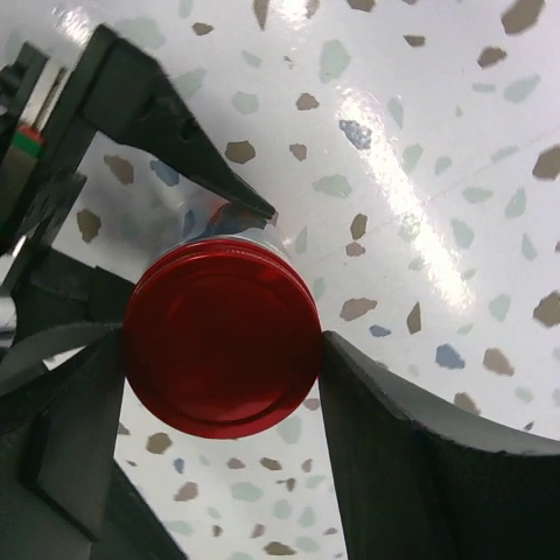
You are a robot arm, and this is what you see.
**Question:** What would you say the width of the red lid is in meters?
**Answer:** 0.059 m.

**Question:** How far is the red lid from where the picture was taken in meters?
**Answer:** 0.138 m.

